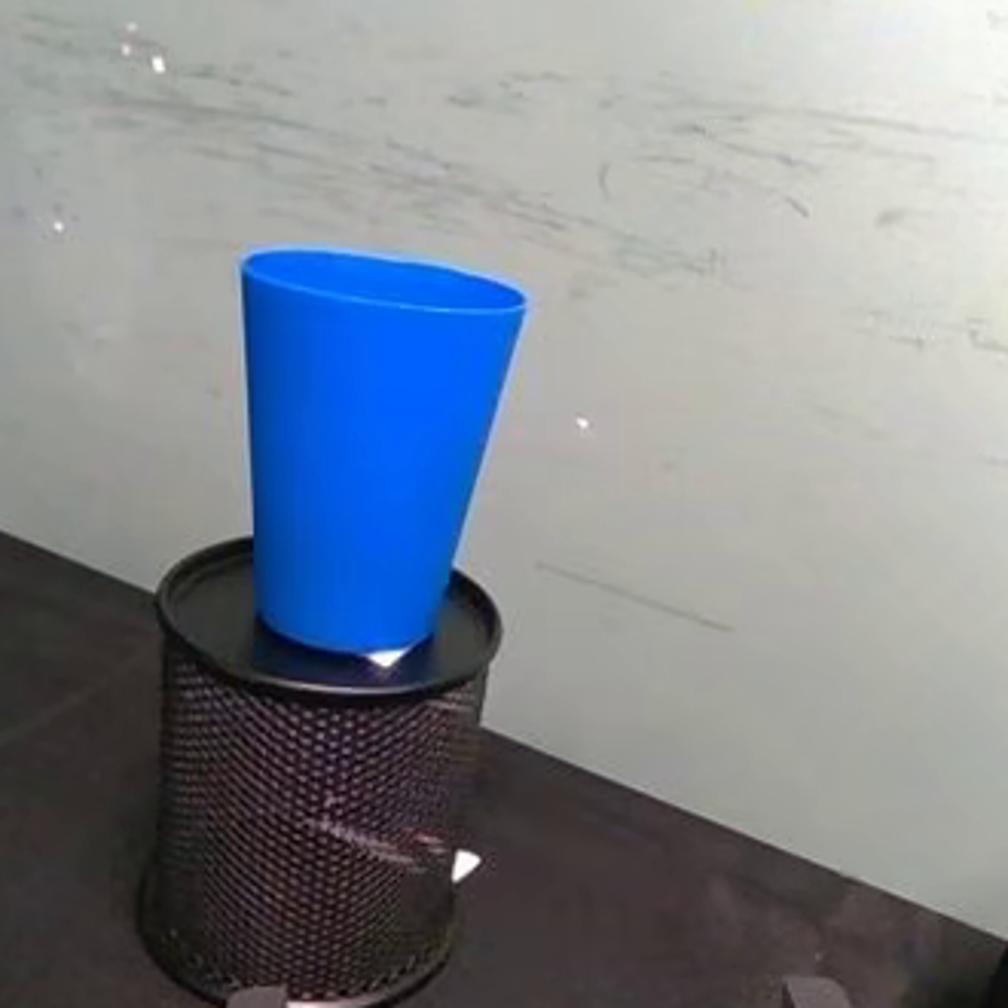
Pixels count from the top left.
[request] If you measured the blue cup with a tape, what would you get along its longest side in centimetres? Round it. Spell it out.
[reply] Nine centimetres.
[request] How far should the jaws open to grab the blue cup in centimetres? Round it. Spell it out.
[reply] Five centimetres.
